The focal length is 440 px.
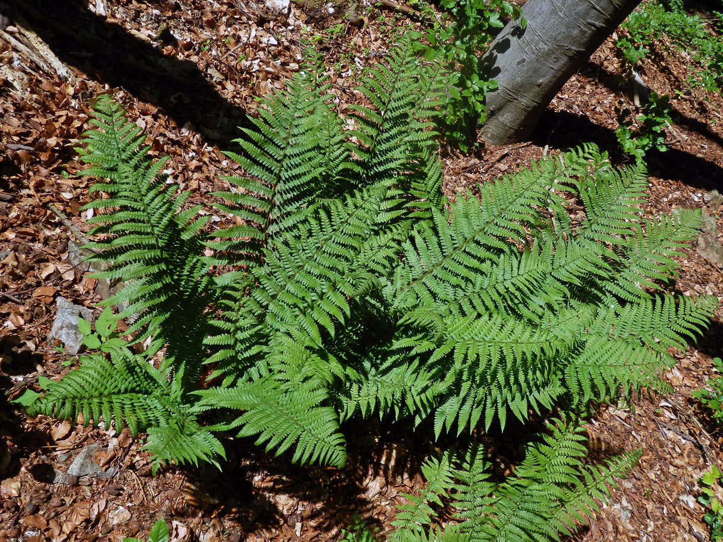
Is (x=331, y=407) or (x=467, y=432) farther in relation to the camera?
(x=467, y=432)

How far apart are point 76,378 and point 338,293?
125 cm

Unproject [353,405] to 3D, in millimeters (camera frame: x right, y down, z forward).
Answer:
(-41, 727, 2363)

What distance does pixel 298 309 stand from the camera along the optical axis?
7.78 ft

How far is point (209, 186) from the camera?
3.47 metres

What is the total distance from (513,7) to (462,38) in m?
0.47

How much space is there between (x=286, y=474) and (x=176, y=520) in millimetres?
628

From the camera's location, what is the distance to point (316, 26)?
4.68 meters

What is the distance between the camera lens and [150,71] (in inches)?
143

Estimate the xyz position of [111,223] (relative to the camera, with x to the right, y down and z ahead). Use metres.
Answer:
(-1.49, -0.28, 2.62)

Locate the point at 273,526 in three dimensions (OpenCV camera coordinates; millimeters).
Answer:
(-506, 1461, 2508)

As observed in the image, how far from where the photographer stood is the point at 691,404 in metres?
3.97

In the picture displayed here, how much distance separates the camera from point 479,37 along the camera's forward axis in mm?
4016

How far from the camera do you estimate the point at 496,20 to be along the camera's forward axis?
155 inches

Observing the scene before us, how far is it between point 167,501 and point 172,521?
10cm

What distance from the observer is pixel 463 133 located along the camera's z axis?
4.36 m

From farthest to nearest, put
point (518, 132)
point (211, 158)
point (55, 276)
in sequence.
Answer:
point (518, 132) → point (211, 158) → point (55, 276)

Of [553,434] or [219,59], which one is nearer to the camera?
[553,434]

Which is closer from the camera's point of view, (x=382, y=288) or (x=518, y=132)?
(x=382, y=288)

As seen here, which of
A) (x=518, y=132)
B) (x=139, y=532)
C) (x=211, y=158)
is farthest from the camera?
(x=518, y=132)

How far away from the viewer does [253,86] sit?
13.5ft

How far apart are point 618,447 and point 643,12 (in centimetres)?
624

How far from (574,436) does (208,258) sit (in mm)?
2473
